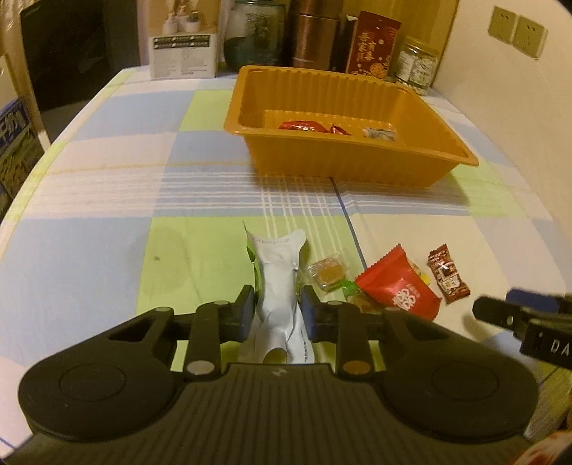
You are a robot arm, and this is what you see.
Tell me which of the white box at <184, 54> and the small jar at <417, 70> is more distant from the lens. Reply in plain English.
Answer: The small jar is the farther one.
Could you estimate how far the brown candy at <447, 274> is from the camera? (Unit: m) Reply in plain English.
Answer: Looks like 0.195 m.
Determine whether the red box at <372, 47> or point <453, 292> is closer to the camera. Reply in plain English.
Answer: That's point <453, 292>.
Please tell me the depth of the small amber candy at <327, 274> as seen from the camera. (Unit: m) Reply in plain English.
Answer: It's 0.192 m away.
